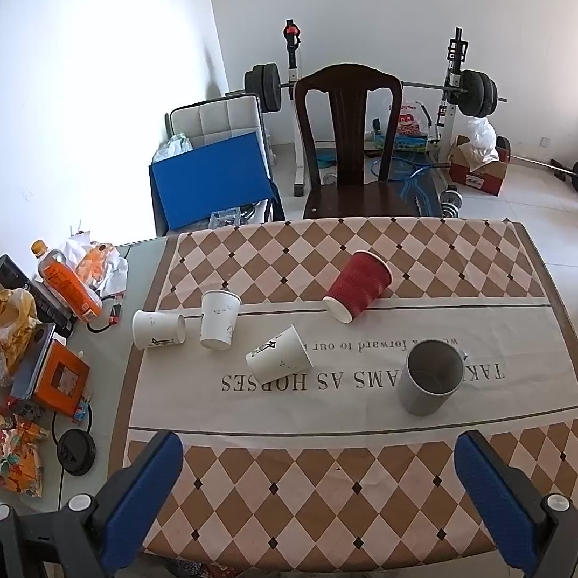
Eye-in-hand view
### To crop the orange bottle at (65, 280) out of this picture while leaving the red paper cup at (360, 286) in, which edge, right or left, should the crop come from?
Left

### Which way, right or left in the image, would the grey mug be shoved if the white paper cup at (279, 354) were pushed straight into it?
Right

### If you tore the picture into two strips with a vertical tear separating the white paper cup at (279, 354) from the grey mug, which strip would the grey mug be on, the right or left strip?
Right

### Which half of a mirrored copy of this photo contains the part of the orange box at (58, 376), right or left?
Right

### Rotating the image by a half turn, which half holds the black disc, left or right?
Right

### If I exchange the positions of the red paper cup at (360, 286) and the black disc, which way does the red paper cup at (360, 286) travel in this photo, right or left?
Left

